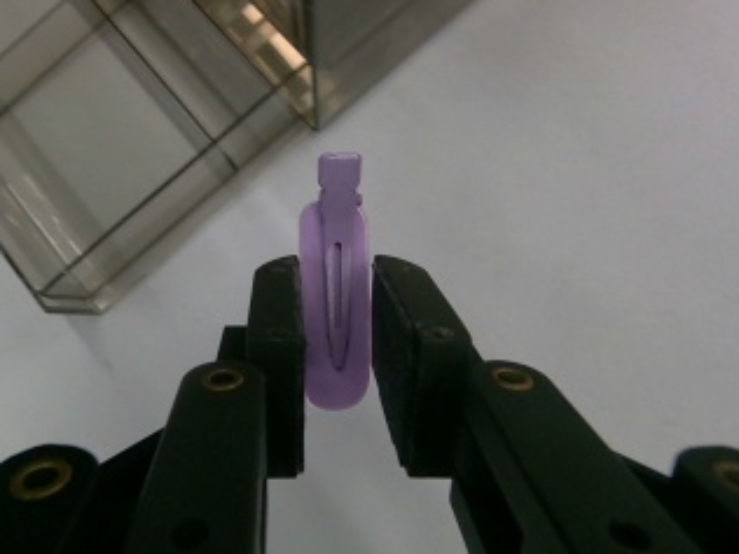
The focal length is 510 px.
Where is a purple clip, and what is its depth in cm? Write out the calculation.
Position in the image: (333, 220)
Endpoints: (331, 155), (338, 408)
Span in the image = √((338 − 331)² + (408 − 155)²) = 253 px
True span ≈ 4.6 cm
Depth = focal length × true span ÷ span in the image = 510 × 4.6 ÷ 253 = 9.3 cm
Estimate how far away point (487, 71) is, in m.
0.164
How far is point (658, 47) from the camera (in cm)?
16.1
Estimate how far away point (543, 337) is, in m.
0.154
